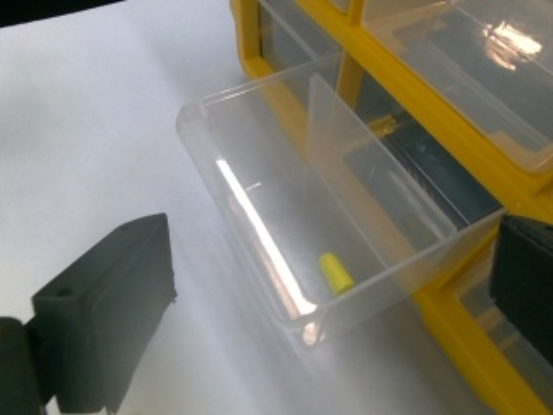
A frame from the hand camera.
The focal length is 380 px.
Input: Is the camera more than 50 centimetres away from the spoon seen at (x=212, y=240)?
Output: not in this picture
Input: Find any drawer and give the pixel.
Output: (x=277, y=182)
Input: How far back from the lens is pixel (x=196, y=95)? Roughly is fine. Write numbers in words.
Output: thirty-four centimetres
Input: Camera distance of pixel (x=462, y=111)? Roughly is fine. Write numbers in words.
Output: fifteen centimetres
